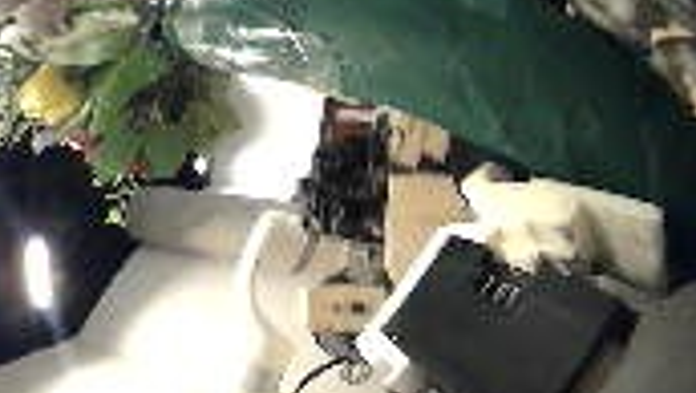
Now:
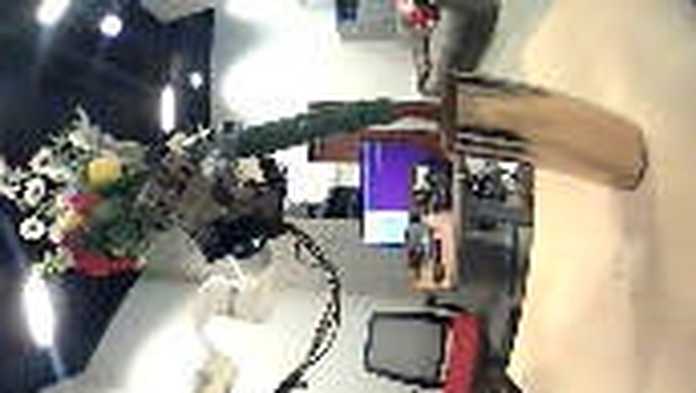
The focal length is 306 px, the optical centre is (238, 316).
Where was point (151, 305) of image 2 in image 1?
[151, 274]
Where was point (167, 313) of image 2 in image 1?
[167, 283]
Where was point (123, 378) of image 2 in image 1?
[120, 346]
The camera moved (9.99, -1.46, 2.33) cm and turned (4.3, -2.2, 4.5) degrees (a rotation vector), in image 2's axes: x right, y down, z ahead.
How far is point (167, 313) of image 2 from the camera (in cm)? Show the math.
In image 1: (167, 283)
Lens distortion: small
Without the rotation = (167, 283) rotated by (-4.3, 2.2, -4.5) degrees = (178, 311)
Disparity in x = 178 - 167 = 11 px
Pixels from centre = 178 - 238 = -60 px
Depth = (focal length * move right - pixels from centre * move ahead) / disparity = (306 * 9.99 - (-60) * 2.33) / 11 = (3056.94 - (-139.8)) / 11 = 3196.74 / 11 = 290.6 cm
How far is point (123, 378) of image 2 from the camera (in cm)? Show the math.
In image 1: (120, 346)
Lens distortion: small
Without the rotation = (120, 346) rotated by (-4.3, 2.2, -4.5) degrees = (136, 378)
Disparity in x = 136 - 123 = 13 px
Pixels from centre = 136 - 238 = -102 px
Depth = (focal length * move right - pixels from centre * move ahead) / disparity = (306 * 9.99 - (-102) * 2.33) / 13 = (3056.94 - (-237.66)) / 13 = 3294.6 / 13 = 253.4 cm
